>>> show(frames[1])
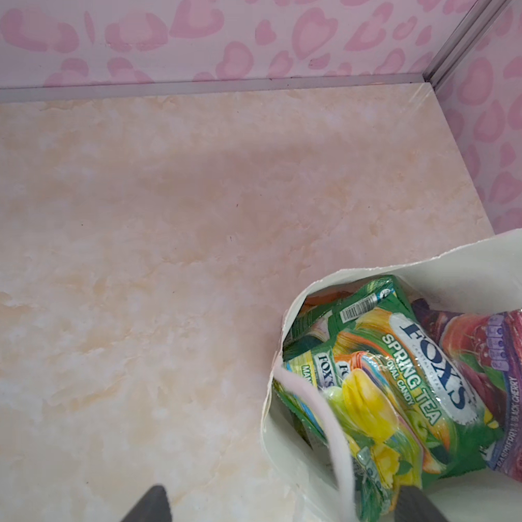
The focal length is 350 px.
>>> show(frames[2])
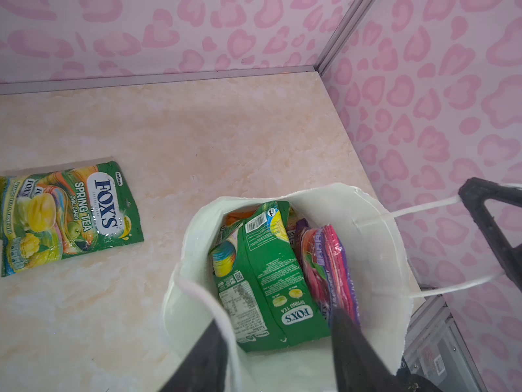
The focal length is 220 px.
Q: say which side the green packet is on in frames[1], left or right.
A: right
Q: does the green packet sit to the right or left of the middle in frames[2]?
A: left
